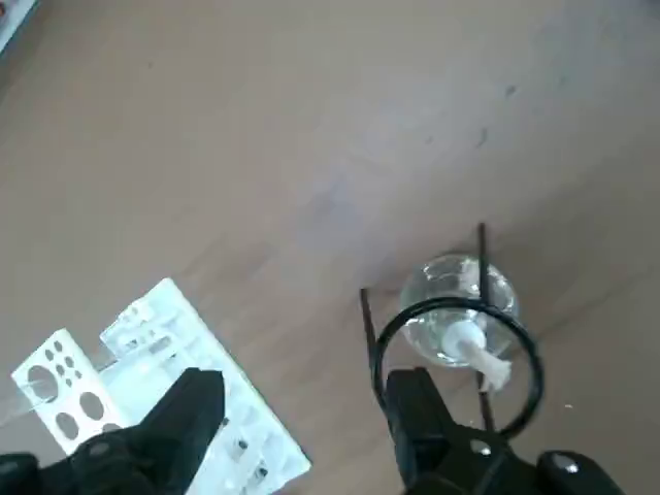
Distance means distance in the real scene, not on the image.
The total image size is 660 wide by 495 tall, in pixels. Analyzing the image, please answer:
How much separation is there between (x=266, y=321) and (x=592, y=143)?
284 mm

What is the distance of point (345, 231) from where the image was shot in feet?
1.055

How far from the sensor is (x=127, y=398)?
305mm

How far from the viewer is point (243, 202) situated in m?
0.339

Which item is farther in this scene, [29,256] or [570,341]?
[29,256]

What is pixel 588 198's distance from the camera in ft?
0.904

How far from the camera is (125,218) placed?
1.218 feet

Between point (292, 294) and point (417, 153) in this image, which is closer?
point (417, 153)

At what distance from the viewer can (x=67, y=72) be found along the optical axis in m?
0.360

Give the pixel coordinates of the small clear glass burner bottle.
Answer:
[456,308]

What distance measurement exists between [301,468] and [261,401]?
0.240 feet

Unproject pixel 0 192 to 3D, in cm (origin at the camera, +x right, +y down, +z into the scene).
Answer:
(-33.9, -6.1, 40.3)

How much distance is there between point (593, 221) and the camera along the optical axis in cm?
27.7

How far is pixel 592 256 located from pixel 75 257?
1.490ft

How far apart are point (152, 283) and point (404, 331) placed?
0.238 metres

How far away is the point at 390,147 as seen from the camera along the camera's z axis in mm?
302

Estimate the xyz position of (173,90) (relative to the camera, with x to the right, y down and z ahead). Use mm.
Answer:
(-136, -138, 337)

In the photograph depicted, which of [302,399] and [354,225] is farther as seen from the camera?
[302,399]
